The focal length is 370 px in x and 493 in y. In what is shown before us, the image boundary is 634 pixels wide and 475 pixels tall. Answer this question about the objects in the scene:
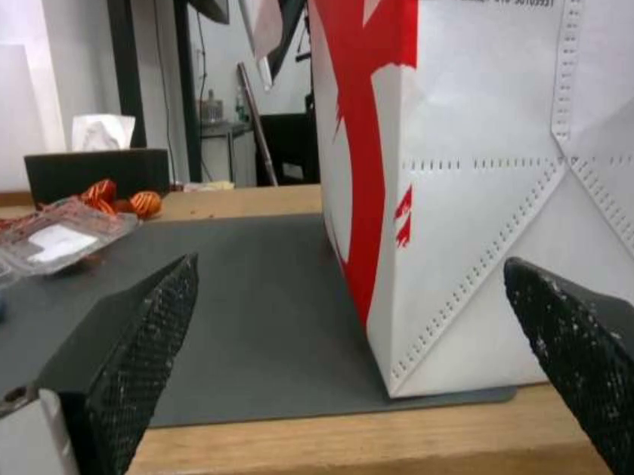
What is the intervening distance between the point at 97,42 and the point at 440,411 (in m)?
1.017

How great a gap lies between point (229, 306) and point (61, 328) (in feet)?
0.449

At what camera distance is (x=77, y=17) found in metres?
0.824

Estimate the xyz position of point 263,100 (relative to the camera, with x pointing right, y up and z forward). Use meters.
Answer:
(-0.394, 0.755, 2.698)

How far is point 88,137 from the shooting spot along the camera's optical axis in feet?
2.373

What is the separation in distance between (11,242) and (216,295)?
0.918ft

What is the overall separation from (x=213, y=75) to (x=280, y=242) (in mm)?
2322

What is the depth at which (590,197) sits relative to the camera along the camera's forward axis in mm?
185

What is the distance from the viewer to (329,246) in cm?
43.9

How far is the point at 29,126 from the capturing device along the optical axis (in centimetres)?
72.9

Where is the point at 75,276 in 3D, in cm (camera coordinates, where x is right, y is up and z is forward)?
(-25.6, -3.1, 38.4)

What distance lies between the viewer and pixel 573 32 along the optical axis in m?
0.169

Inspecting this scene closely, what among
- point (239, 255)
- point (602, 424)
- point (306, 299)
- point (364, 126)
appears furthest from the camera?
point (239, 255)

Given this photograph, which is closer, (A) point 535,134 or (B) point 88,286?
(A) point 535,134

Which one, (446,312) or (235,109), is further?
(235,109)

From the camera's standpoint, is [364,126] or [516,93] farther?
[364,126]

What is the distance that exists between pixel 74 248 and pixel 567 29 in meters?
0.442

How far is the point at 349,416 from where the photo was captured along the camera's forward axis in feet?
0.636

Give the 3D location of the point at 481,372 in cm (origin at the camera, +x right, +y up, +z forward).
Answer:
(9.0, -5.5, 19.7)

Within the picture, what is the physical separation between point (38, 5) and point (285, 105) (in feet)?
6.722

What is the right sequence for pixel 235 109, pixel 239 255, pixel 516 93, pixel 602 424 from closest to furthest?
1. pixel 602 424
2. pixel 516 93
3. pixel 239 255
4. pixel 235 109

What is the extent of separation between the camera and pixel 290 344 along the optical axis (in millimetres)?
258

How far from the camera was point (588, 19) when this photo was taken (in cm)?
16.9
